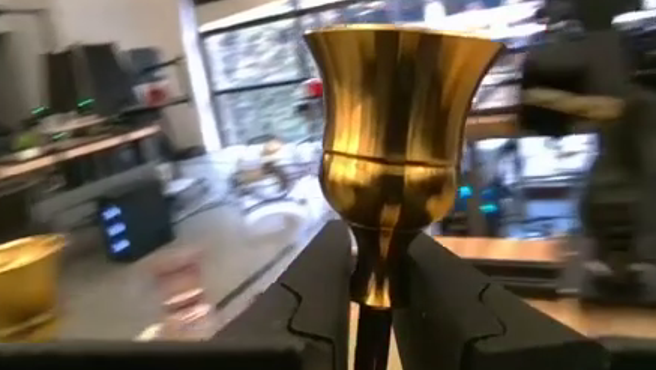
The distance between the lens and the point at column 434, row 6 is 433 centimetres.
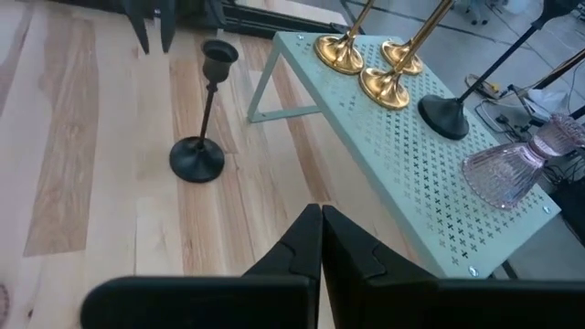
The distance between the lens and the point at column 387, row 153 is 29 centimetres.
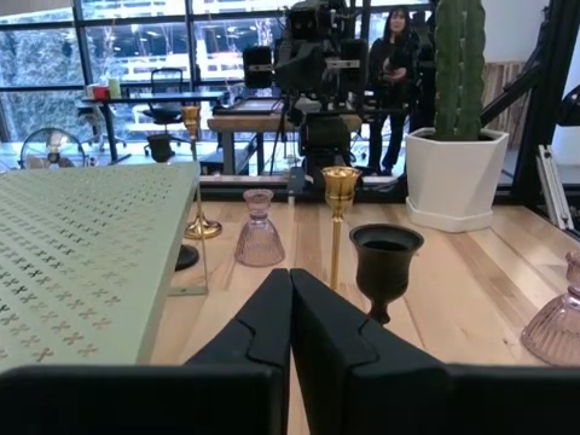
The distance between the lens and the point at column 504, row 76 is 472 centimetres.
